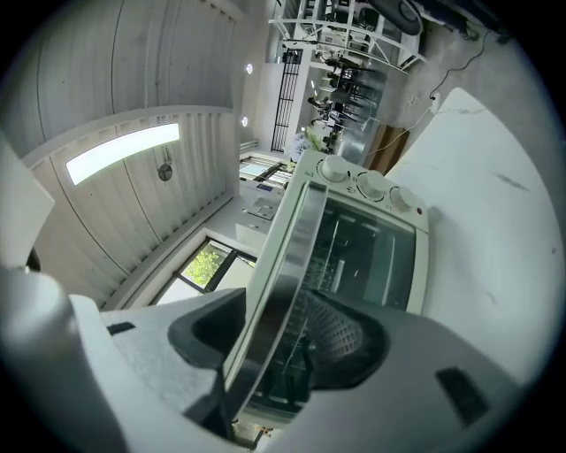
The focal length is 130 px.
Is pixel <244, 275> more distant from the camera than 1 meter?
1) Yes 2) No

1) Yes

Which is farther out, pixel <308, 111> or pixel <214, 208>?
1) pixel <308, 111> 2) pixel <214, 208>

1) pixel <308, 111>

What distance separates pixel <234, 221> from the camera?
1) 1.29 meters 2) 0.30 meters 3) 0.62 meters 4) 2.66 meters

4) 2.66 meters

